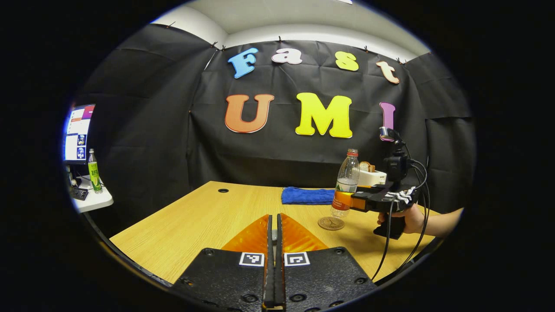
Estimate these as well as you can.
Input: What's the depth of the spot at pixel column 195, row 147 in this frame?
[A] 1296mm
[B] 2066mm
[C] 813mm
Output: [C]
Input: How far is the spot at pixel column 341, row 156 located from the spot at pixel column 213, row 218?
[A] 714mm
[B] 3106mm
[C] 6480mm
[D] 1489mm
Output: [A]
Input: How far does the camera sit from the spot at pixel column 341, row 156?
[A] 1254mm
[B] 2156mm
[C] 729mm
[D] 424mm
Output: [C]
